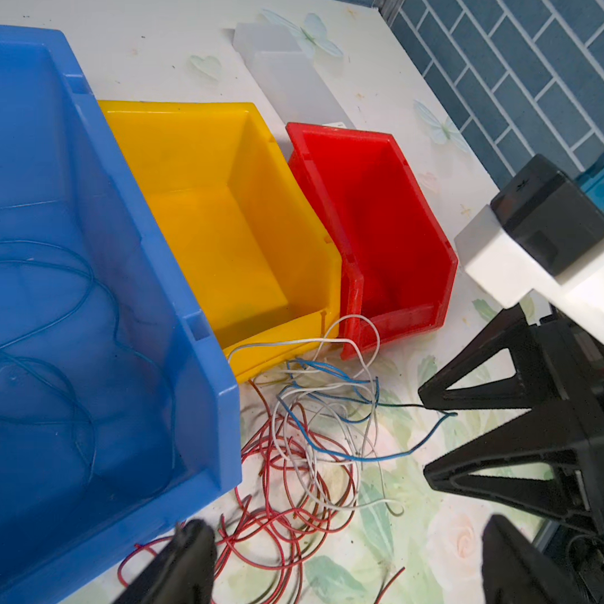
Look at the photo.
- the blue bin at (197, 322) from fingertips, gripper axes: 6.6 cm to the left, then 0.6 cm up, then 8.6 cm forward.
